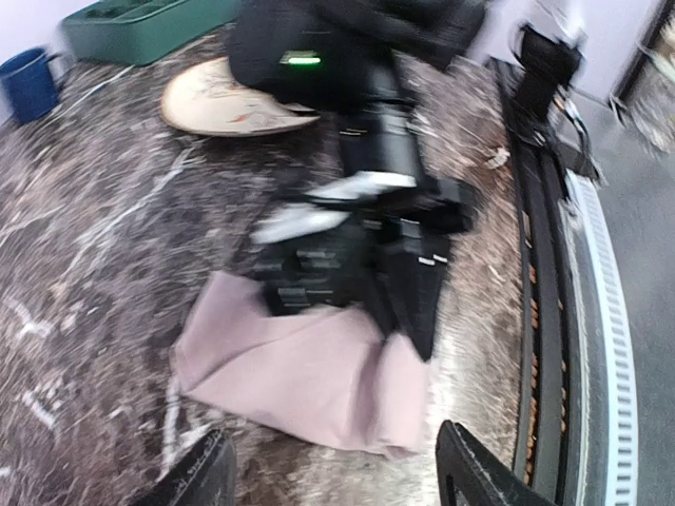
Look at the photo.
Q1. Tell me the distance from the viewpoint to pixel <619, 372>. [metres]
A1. 0.225 metres.

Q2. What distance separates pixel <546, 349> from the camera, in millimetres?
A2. 240 millimetres.

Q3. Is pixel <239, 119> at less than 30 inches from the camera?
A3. Yes.

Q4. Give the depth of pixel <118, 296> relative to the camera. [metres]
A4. 0.238 metres.

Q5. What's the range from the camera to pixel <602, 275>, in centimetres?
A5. 28.4 centimetres.

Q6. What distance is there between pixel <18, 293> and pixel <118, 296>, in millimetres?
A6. 106 millimetres.

